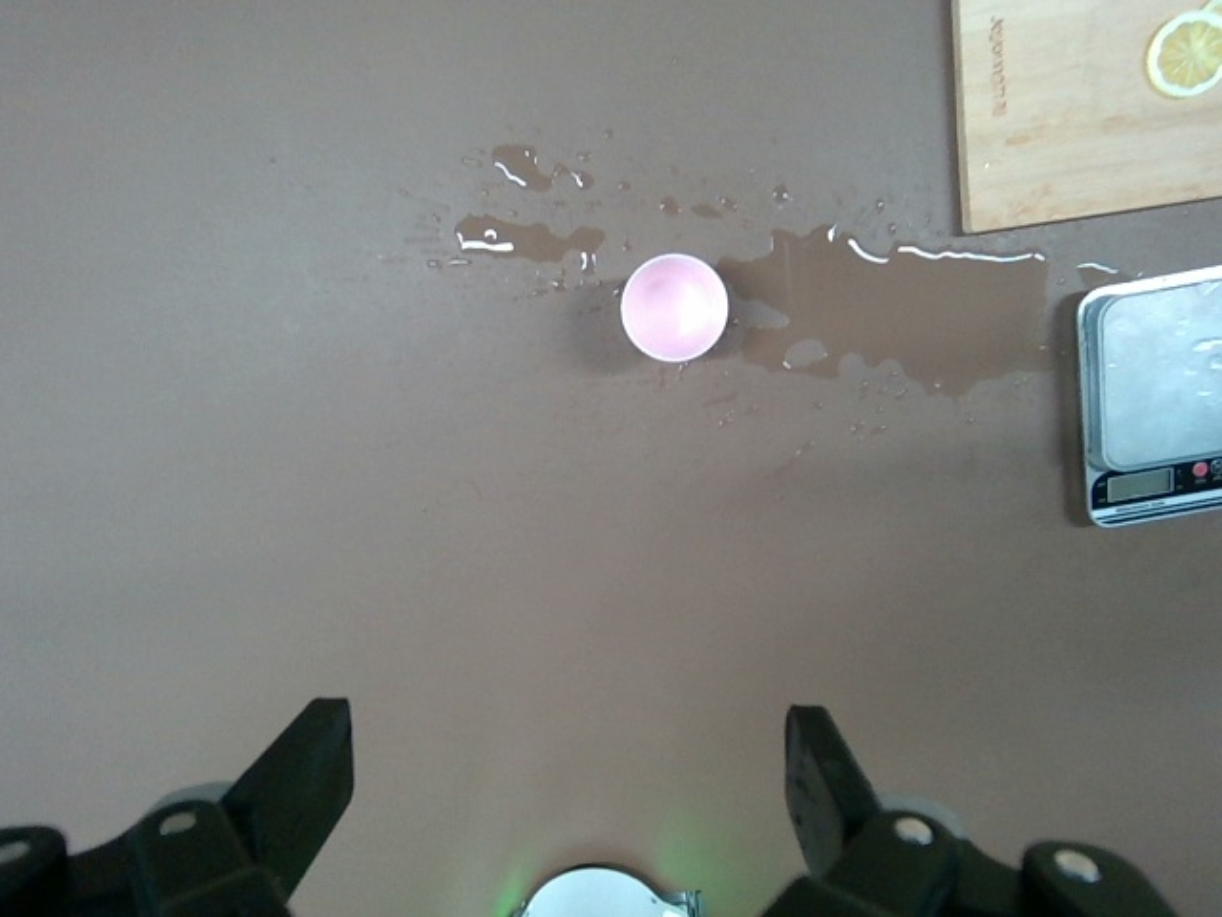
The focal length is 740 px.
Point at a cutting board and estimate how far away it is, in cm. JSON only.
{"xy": [1066, 132], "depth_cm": 57.0}
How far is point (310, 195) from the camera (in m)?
0.598
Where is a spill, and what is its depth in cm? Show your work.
Location: (957, 316)
Endpoints: (738, 294), (1039, 330)
Size in pixels = √((1039 − 738)² + (330 − 294)²) = 303 px
Actual size ≈ 25.6 cm
Depth = focal length × actual size / size in pixels = 740 × 25.6 / 303 = 62.5 cm
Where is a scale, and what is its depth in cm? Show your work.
Location: (1148, 333)
Endpoints: (1149, 279), (1149, 520)
Size in pixels = 520 − 279 = 241 px
Actual size ≈ 20.4 cm
Depth = focal length × actual size / size in pixels = 740 × 20.4 / 241 = 62.6 cm
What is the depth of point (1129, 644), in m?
0.677
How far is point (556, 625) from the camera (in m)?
0.677
